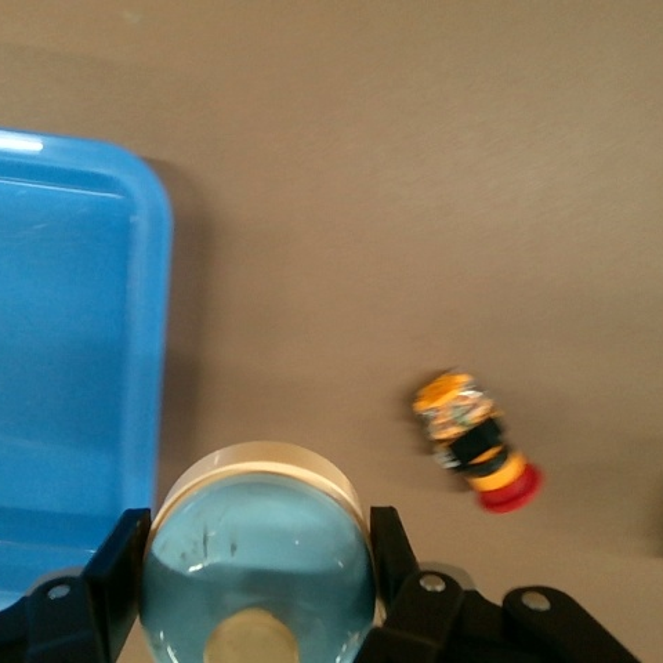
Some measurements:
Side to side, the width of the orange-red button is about 40 millimeters.
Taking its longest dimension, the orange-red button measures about 83 millimeters.
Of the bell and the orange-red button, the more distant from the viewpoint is the orange-red button.
